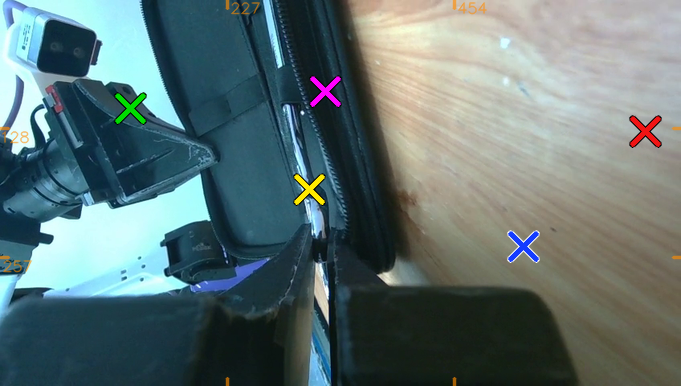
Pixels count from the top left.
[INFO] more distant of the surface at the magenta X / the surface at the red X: surface at the magenta X
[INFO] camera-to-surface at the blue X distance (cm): 7.1
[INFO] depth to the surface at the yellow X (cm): 14.3
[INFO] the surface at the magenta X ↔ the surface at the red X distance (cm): 9.4
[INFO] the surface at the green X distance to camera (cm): 28.2
